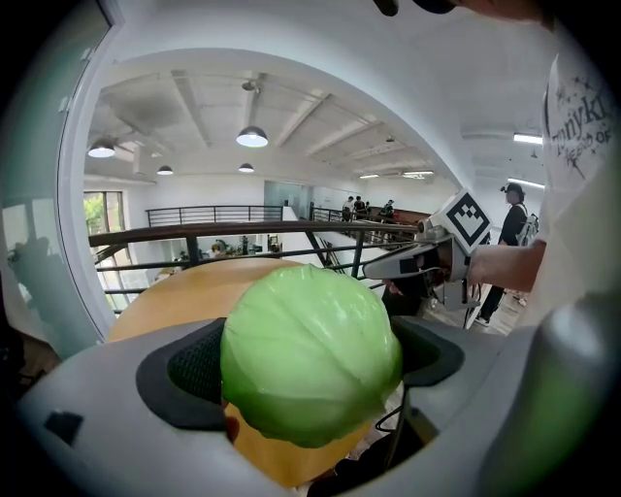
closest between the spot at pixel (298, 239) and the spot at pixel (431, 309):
spot at pixel (431, 309)
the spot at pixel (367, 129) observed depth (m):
3.53
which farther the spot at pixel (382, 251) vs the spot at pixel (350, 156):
spot at pixel (350, 156)
